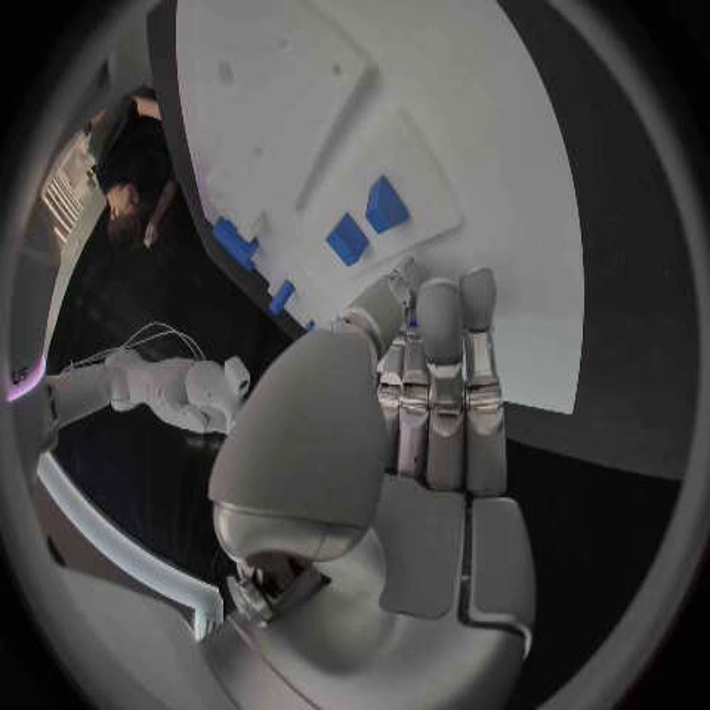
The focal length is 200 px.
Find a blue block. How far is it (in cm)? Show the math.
Position in the image: (385, 207)
Endpoints: (371, 190), (395, 225)
Size in the image = √((395 - 371)² + (225 - 190)²) = 42 px
True size ≈ 1.8 cm
Distance from the camera = focal length × true size / size in the image = 200 × 1.8 / 42 = 8.6 cm
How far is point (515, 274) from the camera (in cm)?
8.5
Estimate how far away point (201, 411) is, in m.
0.299
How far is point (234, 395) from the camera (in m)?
0.332
